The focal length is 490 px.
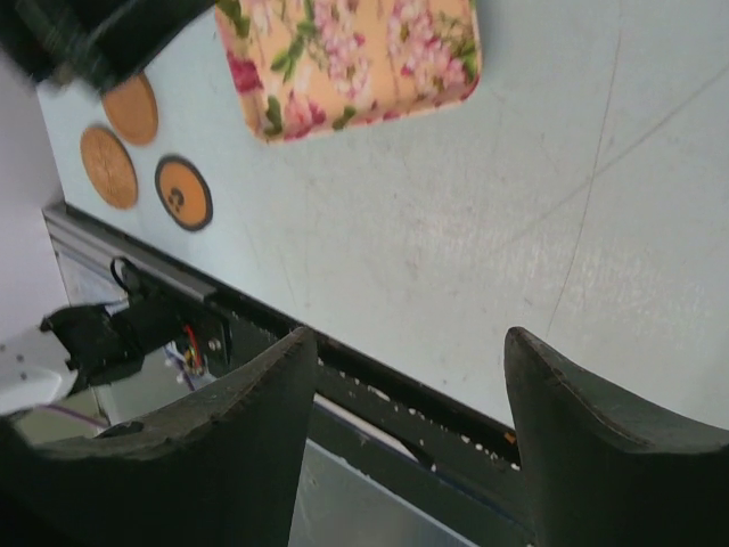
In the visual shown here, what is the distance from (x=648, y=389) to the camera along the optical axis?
0.979ft

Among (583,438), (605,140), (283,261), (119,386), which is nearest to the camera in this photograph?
(583,438)

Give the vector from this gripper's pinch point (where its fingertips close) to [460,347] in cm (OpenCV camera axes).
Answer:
(6.3, 4.0, 23.3)

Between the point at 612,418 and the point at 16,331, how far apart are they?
940mm

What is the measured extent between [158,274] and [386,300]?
338 millimetres

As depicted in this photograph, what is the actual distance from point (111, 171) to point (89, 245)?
170 mm

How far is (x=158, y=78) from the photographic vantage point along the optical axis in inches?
19.08

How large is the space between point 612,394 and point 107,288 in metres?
0.771

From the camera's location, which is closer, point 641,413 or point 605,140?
point 641,413

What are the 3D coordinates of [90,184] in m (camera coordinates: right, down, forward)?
(-0.344, -0.113, 0.651)

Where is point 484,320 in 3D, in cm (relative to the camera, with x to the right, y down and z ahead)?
(9.0, 3.5, 35.8)

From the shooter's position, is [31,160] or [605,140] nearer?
[605,140]

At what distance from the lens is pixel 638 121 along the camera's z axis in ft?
0.811

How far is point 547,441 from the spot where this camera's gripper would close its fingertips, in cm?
6.0

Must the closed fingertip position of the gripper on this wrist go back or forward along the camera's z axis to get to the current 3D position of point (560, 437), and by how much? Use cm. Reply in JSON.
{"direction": "back", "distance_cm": 6.2}

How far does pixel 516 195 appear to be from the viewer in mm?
306

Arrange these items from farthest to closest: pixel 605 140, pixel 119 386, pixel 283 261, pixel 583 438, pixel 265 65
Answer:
1. pixel 119 386
2. pixel 283 261
3. pixel 265 65
4. pixel 605 140
5. pixel 583 438

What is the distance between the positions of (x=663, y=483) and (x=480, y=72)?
0.266m

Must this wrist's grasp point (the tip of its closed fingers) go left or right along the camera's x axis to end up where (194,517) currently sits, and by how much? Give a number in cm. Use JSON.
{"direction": "left", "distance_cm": 3.7}

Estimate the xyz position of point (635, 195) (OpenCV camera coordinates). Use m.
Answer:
(0.152, -0.044, 0.261)

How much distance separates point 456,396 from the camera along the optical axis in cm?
40.5

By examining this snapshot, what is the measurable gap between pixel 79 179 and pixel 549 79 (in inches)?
24.14

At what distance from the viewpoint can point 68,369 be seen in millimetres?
506

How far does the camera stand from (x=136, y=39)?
239mm

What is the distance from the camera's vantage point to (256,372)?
0.106 m

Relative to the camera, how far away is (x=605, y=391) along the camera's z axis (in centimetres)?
8.7

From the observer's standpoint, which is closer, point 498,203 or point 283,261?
point 498,203
